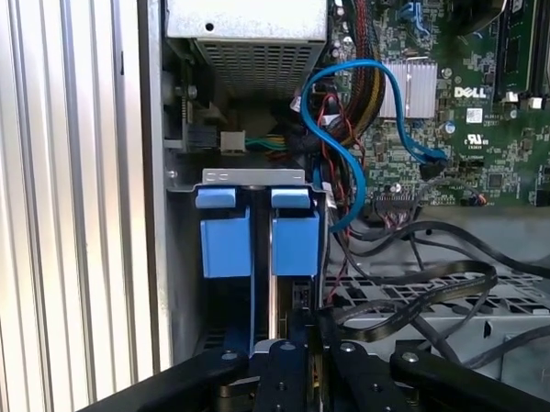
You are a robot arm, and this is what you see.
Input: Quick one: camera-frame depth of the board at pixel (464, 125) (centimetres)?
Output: 29.4 centimeters
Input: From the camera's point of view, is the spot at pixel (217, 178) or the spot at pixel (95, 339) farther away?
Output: the spot at pixel (95, 339)
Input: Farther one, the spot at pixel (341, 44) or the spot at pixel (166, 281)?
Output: the spot at pixel (341, 44)
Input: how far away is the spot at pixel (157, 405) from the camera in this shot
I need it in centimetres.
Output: 8.2 centimeters
